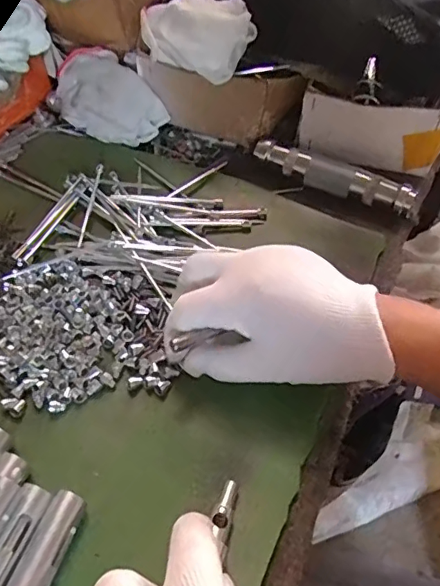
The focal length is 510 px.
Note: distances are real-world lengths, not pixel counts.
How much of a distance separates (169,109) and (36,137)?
4.95 inches

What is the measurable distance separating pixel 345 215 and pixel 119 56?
26.0cm

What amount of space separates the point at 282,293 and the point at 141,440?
0.387 feet

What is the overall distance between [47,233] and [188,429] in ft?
0.65

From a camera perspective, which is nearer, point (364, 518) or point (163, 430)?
point (163, 430)

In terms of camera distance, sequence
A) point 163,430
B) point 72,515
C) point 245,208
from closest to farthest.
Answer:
1. point 72,515
2. point 163,430
3. point 245,208

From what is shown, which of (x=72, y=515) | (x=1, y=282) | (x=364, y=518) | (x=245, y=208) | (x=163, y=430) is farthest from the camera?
(x=364, y=518)

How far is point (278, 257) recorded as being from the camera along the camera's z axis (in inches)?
11.67

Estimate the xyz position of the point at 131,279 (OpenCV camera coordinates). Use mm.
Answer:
(-63, -10, 366)

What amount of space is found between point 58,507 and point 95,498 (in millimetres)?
23

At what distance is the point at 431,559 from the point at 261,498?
0.67m

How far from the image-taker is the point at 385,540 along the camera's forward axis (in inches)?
31.21

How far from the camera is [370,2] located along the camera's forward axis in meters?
0.40

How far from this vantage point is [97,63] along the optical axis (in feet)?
1.47

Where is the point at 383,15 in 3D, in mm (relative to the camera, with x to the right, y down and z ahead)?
(127, -216, 397)

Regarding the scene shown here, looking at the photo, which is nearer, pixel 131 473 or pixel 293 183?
pixel 131 473

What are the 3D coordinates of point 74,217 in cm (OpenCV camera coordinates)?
(-11.7, -6.0, 41.0)

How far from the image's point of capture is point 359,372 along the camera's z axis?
279mm

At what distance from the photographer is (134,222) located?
399 mm

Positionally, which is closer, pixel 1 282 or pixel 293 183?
pixel 1 282

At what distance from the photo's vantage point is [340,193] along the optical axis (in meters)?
0.43

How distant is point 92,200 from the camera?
41.3cm

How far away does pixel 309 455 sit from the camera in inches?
11.59
